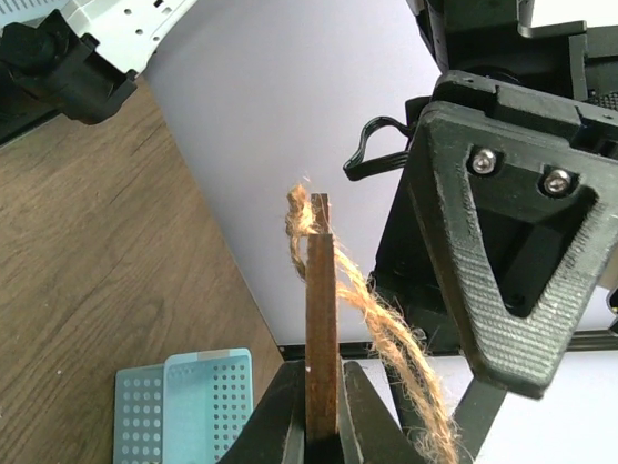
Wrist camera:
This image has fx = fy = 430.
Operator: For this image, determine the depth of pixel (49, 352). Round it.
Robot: 18 in
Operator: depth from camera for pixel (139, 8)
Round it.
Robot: 14 in
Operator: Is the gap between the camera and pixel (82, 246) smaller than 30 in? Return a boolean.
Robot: true
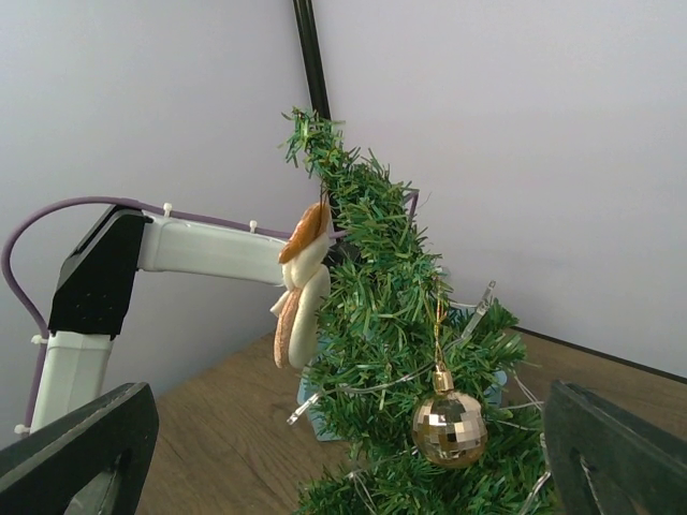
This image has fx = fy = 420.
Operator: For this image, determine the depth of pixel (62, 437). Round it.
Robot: 3 in
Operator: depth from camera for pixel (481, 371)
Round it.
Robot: 9 in
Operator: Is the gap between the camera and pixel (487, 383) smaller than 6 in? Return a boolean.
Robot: false
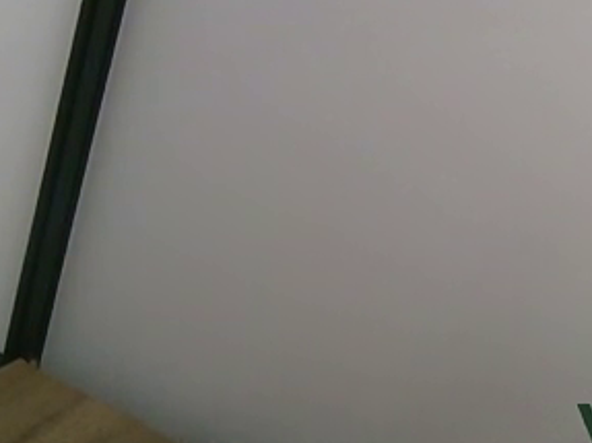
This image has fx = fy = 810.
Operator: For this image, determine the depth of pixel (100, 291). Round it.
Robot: 36 in
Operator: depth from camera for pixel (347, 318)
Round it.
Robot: 32 in
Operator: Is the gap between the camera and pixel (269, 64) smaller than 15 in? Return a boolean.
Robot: false
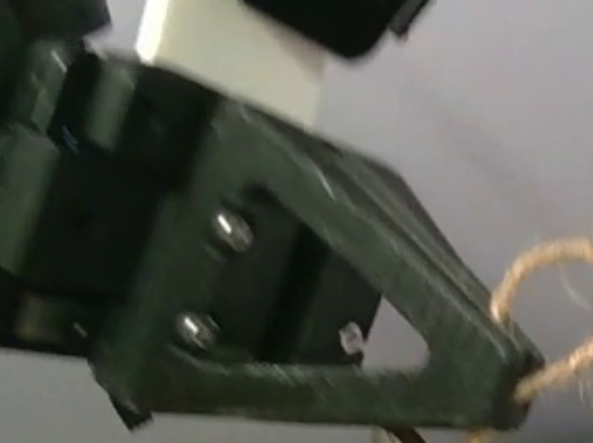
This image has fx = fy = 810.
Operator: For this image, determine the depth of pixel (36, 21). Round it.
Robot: 9 in
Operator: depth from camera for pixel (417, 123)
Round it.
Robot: 26 in
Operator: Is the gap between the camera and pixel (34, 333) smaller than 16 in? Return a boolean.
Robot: true
